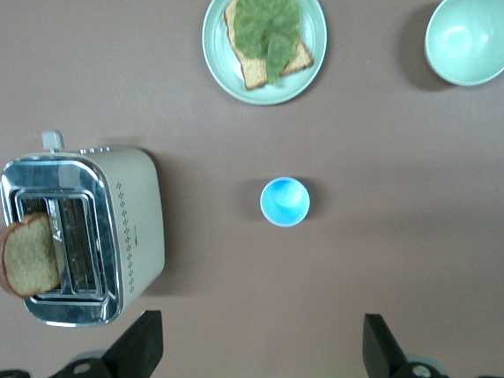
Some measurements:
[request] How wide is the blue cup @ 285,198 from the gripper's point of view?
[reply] 83 millimetres
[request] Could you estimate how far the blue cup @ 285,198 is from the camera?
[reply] 605 millimetres
